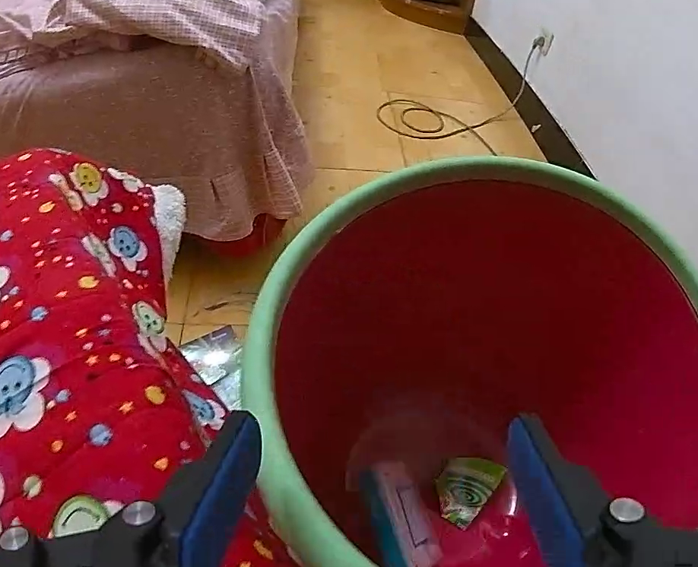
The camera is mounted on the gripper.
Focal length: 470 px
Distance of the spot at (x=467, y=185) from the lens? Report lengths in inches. 9.7
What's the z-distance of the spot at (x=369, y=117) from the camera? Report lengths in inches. 55.7
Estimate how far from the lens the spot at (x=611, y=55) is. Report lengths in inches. 40.1
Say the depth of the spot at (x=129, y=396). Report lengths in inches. 6.4
